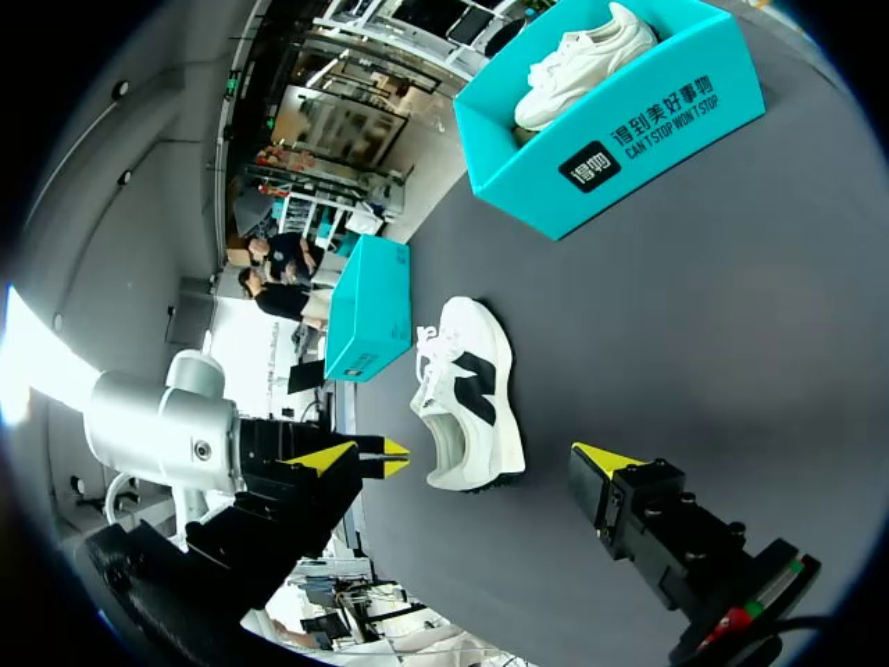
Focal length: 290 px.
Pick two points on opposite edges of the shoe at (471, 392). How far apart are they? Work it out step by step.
Real size ~ 12.5 cm
Edges: (415, 399), (506, 389)
Size in the image = sqrt((506 - 415)**2 + (399 - 389)**2) = 92 px
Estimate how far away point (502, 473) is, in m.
0.351
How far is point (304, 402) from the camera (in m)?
1.968
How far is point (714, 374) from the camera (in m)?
0.192
